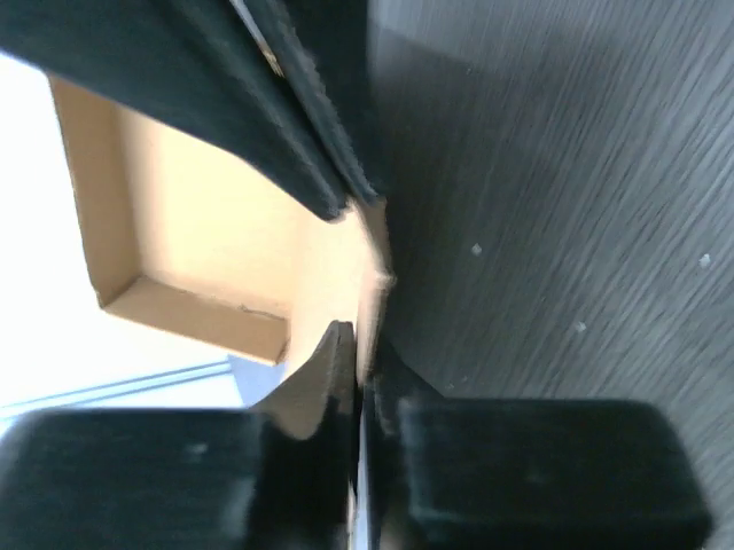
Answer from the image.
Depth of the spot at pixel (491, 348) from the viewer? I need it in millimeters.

212 millimeters

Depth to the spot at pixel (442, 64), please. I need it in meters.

0.215 meters

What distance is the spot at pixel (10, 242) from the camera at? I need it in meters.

0.644 meters

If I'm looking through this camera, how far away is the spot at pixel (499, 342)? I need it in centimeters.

20.7 centimeters

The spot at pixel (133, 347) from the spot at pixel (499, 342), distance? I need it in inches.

33.1 inches

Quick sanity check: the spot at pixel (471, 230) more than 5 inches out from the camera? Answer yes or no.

yes

